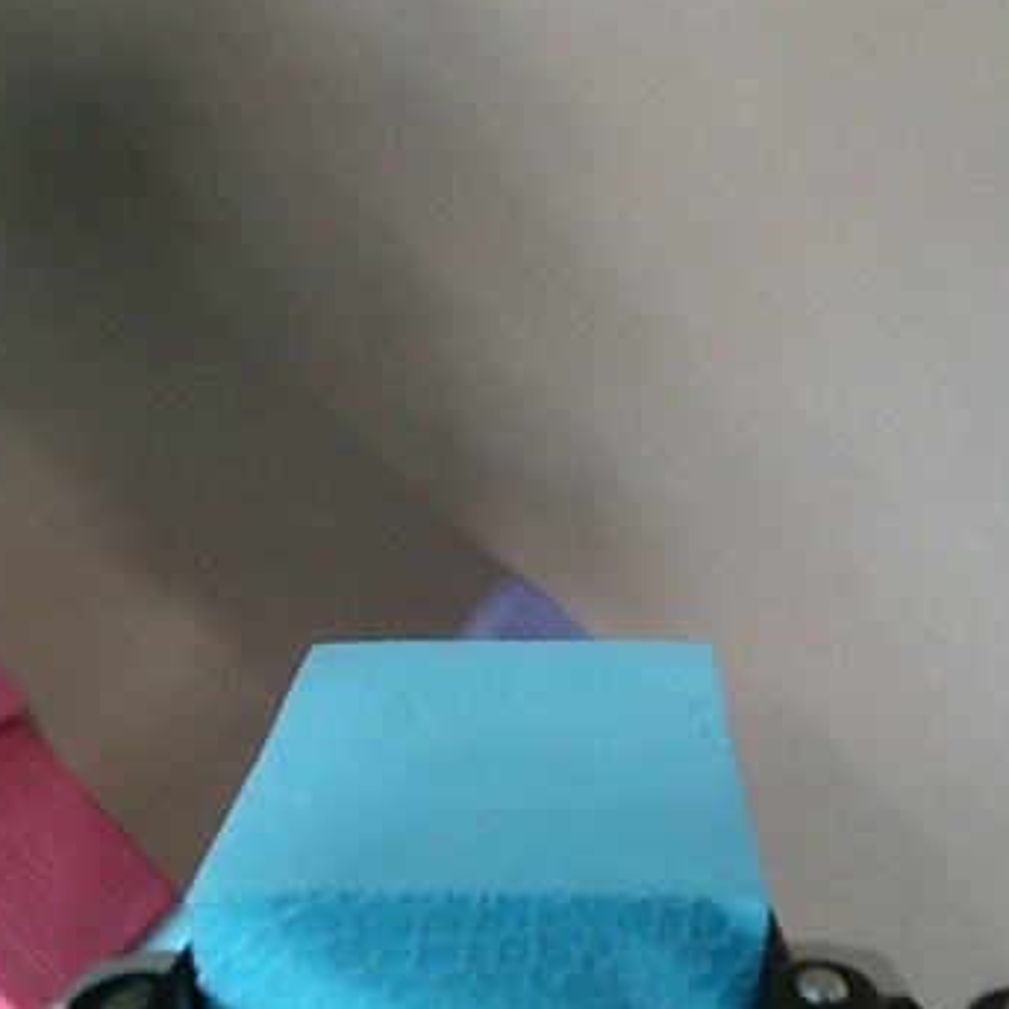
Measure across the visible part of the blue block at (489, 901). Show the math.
Actual size ≈ 5.7 cm
Endpoints: (189, 901), (766, 901)
Size in pixels = 766 - 189 = 577 px
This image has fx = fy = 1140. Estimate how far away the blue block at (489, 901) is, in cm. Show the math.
Distance = focal length × actual size / size in pixels = 1140 × 5.7 / 577 = 11.3 cm
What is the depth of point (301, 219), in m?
0.258
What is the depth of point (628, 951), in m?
0.111
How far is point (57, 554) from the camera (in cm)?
27.4
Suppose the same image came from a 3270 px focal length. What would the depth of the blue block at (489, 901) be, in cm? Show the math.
Distance = focal length × actual size / size in pixels = 3270 × 5.7 / 577 = 32.3 cm
